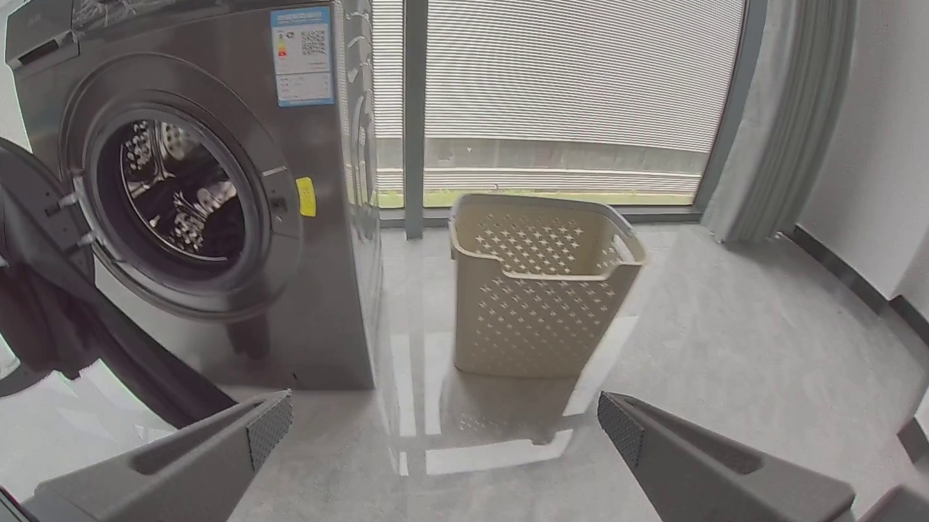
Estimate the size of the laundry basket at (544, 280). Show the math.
Actual size ≈ 41.0 cm
Edges: (539, 377), (549, 199)
Size in pixels = √((549 - 539)² + (377 - 199)²) = 178 px
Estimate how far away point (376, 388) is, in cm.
68.0
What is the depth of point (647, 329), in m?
0.82
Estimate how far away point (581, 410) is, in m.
0.63
